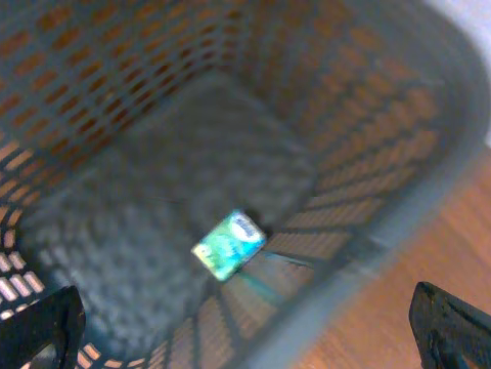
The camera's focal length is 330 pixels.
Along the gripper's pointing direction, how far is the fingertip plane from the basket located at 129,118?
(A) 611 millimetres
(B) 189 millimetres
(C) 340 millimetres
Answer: C
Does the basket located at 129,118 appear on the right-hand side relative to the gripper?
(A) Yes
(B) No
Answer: B
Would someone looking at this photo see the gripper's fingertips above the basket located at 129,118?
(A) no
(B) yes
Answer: A
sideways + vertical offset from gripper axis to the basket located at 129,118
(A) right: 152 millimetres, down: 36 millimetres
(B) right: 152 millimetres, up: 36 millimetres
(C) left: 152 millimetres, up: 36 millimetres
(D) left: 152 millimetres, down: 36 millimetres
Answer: D
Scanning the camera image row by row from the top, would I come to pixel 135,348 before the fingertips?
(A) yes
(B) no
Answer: B
